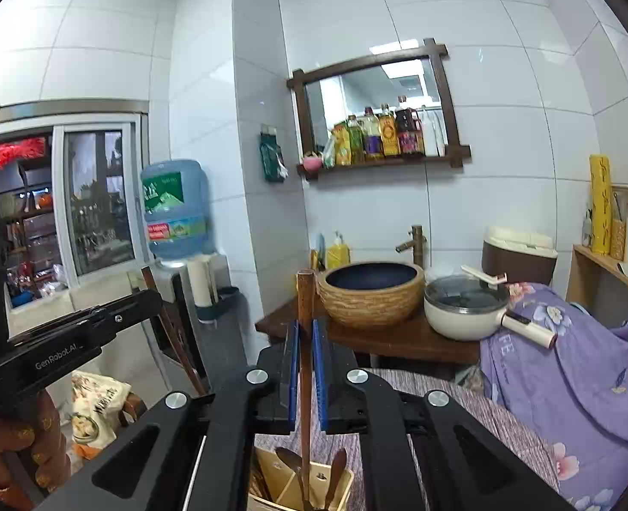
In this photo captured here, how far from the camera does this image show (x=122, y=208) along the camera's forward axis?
0.980 m

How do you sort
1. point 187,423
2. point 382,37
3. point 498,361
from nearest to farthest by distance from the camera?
point 187,423, point 498,361, point 382,37

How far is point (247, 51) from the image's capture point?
87.5cm

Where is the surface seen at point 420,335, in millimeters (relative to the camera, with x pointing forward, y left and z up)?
(740, -330, -244)

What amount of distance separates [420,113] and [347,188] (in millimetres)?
473

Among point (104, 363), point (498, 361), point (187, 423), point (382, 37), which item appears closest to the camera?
point (187, 423)

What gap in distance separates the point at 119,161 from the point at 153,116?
283mm

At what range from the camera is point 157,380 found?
3.387ft

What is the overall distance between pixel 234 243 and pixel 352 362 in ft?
3.249

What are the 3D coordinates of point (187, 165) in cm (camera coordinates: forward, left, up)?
(88.7, 48.0, 34.5)

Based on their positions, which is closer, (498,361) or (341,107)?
(498,361)

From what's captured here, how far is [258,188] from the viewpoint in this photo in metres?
0.991

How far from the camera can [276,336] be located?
102.4 centimetres

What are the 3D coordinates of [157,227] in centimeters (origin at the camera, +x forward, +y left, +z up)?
(86.6, 58.6, 10.6)

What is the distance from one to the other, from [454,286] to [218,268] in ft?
2.877

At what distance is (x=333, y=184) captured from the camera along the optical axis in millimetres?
1188

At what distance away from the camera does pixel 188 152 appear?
1040 millimetres

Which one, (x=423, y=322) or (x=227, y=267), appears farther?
(x=227, y=267)

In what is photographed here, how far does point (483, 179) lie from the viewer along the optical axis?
865 mm

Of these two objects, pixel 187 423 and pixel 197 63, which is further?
pixel 197 63

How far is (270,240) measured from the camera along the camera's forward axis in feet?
3.508

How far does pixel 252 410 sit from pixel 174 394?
25 millimetres

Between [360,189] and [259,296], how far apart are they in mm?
629
